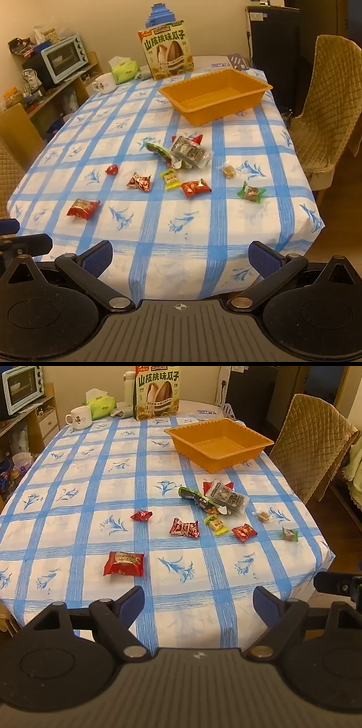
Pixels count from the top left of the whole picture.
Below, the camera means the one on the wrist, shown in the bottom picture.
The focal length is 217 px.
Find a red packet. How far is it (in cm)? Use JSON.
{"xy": [123, 564], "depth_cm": 32.3}
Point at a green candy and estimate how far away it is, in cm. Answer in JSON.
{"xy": [289, 534], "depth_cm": 42.9}
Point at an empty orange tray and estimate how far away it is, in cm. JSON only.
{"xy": [219, 443], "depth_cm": 68.7}
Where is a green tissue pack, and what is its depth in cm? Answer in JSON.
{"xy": [101, 405], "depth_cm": 76.0}
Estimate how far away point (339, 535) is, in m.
1.574
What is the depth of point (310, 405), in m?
0.846
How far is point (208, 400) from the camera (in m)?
1.377
